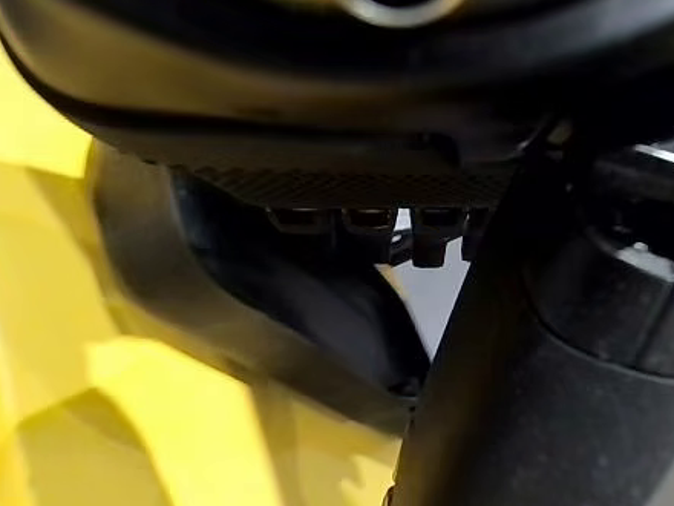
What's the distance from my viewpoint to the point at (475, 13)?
Approximately 4.8cm.
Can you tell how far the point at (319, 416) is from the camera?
That's 23.2cm.
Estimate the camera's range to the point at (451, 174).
Around 6.8cm.
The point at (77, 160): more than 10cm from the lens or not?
yep
